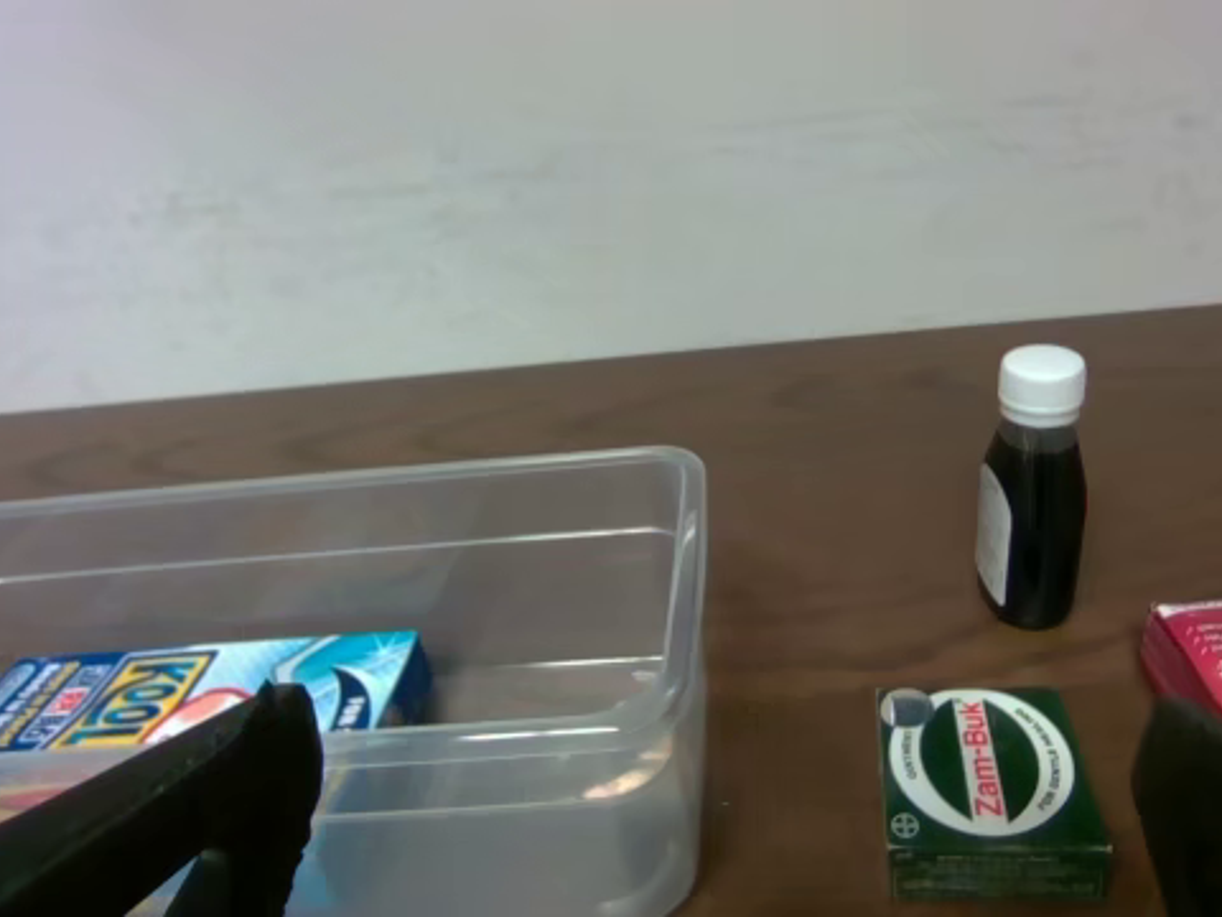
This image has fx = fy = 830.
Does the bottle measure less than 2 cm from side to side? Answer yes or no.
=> No.
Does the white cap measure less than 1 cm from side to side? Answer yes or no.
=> No.
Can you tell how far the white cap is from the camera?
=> I'd estimate 28.9 cm.
